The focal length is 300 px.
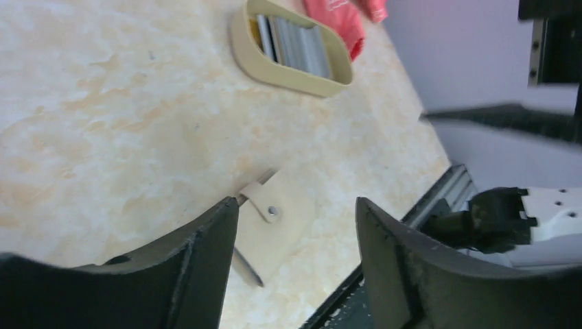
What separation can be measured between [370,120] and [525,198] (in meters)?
0.258

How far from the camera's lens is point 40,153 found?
208 mm

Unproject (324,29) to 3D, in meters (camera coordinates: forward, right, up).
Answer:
(0.441, 0.042, 0.203)

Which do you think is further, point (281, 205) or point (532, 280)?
point (281, 205)

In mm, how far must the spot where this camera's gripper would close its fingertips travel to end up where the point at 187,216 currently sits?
150

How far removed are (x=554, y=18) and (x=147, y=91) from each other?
0.320 m

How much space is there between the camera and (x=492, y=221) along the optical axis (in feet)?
1.404

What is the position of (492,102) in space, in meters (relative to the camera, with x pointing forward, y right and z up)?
(0.685, 0.459, 0.145)

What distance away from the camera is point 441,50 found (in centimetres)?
72.0

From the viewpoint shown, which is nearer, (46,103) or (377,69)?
(46,103)

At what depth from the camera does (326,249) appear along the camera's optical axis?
1.175 feet

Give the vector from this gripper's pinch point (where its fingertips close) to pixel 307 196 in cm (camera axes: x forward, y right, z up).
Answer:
(20.8, 1.4, -1.9)

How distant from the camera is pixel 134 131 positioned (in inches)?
10.06

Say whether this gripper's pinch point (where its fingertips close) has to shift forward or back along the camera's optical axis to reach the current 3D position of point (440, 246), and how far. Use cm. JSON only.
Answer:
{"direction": "back", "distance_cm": 6.3}

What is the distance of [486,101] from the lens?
0.692 metres

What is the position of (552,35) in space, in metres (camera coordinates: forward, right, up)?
(0.206, 0.180, 0.090)

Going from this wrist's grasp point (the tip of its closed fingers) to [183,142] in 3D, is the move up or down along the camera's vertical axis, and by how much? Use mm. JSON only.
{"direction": "up", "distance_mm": 41}

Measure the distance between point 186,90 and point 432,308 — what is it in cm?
29.6

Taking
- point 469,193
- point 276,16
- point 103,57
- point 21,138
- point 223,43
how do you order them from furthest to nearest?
point 469,193 → point 276,16 → point 223,43 → point 103,57 → point 21,138

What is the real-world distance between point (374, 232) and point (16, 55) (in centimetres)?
28.0

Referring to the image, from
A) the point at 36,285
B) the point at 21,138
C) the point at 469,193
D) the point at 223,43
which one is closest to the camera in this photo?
the point at 36,285

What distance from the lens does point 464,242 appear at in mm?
476

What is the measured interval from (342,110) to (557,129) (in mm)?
319

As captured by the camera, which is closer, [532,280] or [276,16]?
[532,280]

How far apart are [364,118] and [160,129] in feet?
1.135

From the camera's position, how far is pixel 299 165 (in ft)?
1.229

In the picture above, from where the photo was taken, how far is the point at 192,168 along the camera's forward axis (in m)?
0.280
